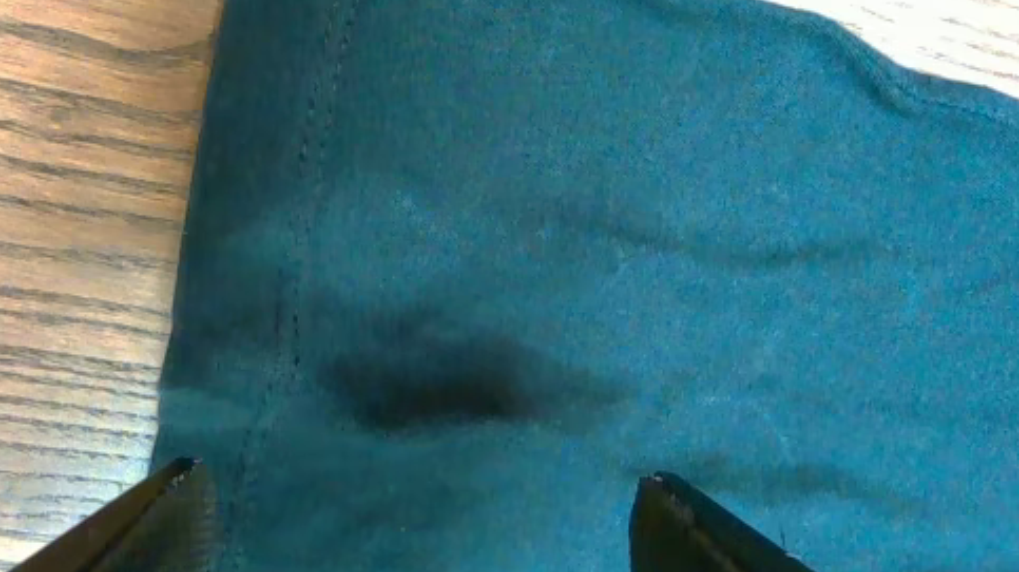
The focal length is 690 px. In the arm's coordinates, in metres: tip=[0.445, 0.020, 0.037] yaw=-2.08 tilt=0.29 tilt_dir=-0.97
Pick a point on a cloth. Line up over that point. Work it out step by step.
Cloth: pixel (610, 239)
Spot straight below the gripper: (396, 381)
Gap right in the picture: about 0.044 m
Gap up in the picture: about 0.028 m
Picture right, in the arm's axes = (cos(yaw), sin(yaw)) = (cos(-2.08), sin(-2.08)) = (-0.487, -0.873)
Picture up, in the arm's axes = (-sin(yaw), cos(yaw)) = (0.873, -0.487)
Move = gap right * picture right + gap up * picture up = 0.044 * (-0.487, -0.873) + 0.028 * (0.873, -0.487) = (0.003, -0.052) m
Target = tip + move = (0.445, 0.020) + (0.003, -0.052) = (0.448, -0.032) m
Distance to move = sqrt(0.003^2 + (-0.052)^2) = 0.052 m
Lined up before moving (within 0.02 m)? 0.052 >= 0.02, so no
